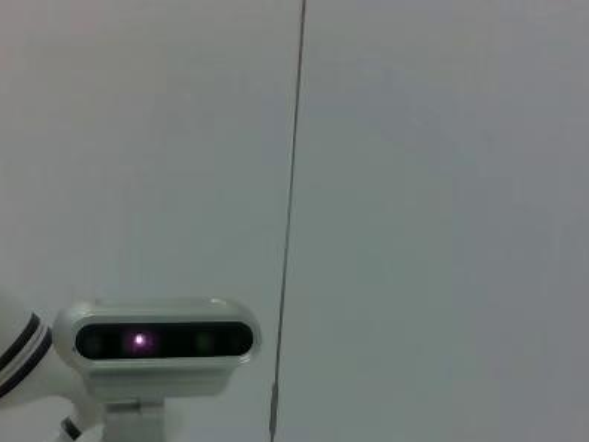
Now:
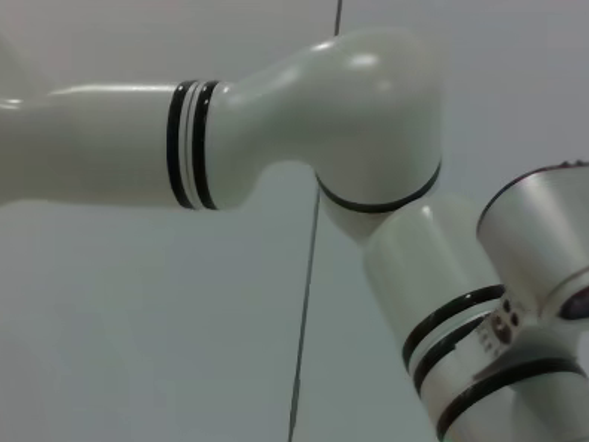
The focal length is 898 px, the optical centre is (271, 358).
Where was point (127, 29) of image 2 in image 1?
[90, 34]
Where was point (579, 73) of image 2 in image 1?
[559, 62]
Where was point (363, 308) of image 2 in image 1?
[341, 312]
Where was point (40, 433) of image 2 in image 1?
out of view
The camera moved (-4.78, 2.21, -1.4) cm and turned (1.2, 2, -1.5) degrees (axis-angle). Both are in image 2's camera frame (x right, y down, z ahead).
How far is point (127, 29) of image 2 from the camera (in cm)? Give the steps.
Same point in image 1: (90, 34)
Lens distortion: small
With the camera's turn undone = (90, 34) rotated by (-1.2, -2, 1.5) degrees = (67, 48)
Shift in x = 67 - 127 = -60 px
Pixels from centre = 67 - 271 = -204 px
Depth = (focal length * move right - pixels from centre * move ahead) / shift = (898 * (-4.78) - (-204) * (-1.4)) / (-60) = (-4292.44 - 285.6) / (-60) = -4578.04 / (-60) = 76.3 cm
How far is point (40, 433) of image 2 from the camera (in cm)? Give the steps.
Same point in image 1: out of view, so can't triangulate
Depth ~ 79.6 cm
